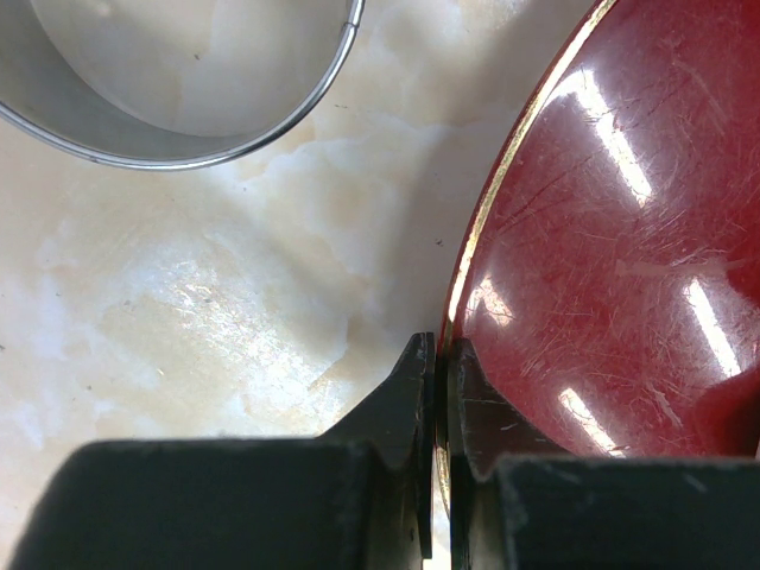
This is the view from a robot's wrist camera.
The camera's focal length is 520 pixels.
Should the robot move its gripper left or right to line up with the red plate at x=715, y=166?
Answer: right
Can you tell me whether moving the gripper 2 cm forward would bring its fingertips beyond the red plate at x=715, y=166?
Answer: no
